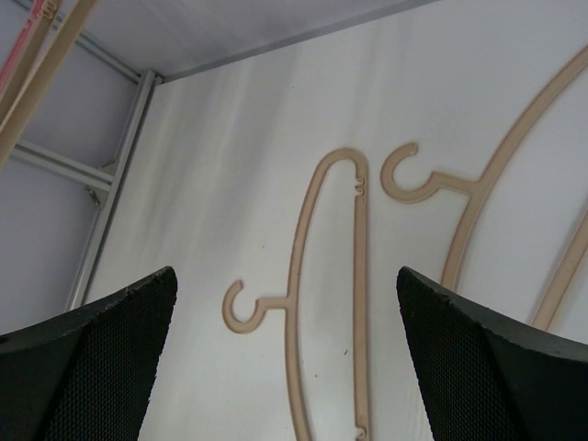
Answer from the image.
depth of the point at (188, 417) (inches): 20.2
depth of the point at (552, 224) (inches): 13.6
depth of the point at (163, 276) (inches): 5.3
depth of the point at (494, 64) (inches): 16.7
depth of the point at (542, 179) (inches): 14.2
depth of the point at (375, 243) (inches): 17.3
